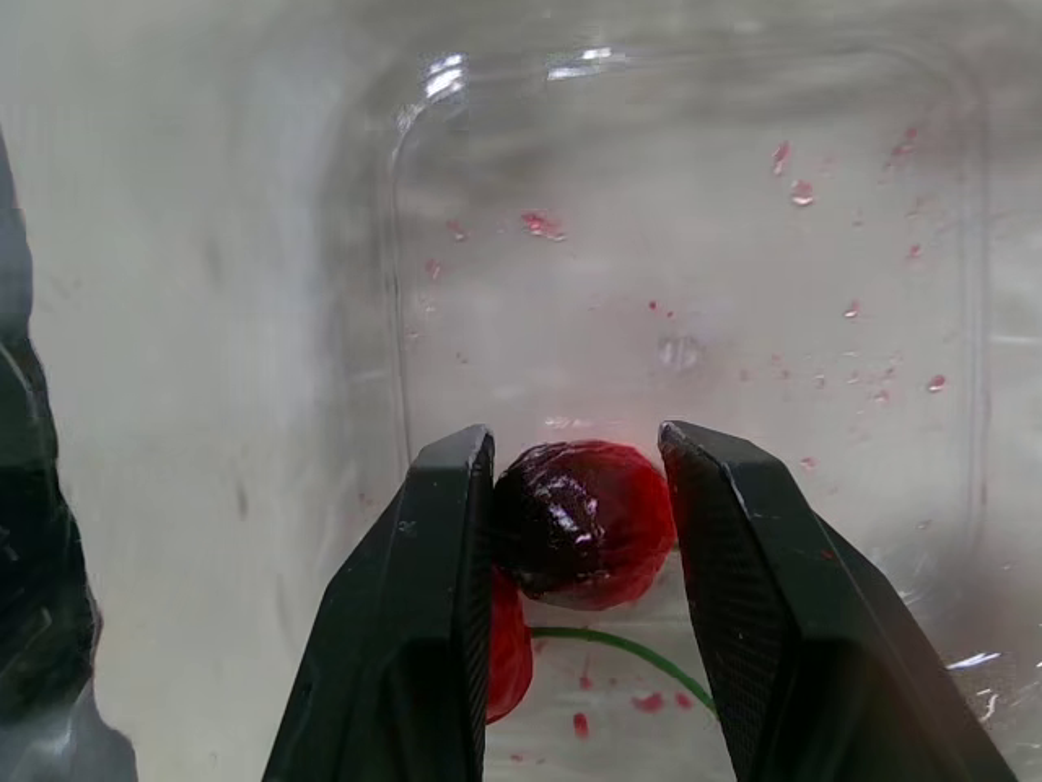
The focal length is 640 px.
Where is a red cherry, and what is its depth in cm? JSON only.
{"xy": [583, 533], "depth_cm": 9.1}
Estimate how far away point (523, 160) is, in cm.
10.9
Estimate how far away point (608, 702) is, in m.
0.12
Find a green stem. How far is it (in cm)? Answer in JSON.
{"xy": [577, 634], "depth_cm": 11.7}
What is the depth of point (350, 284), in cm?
11.1
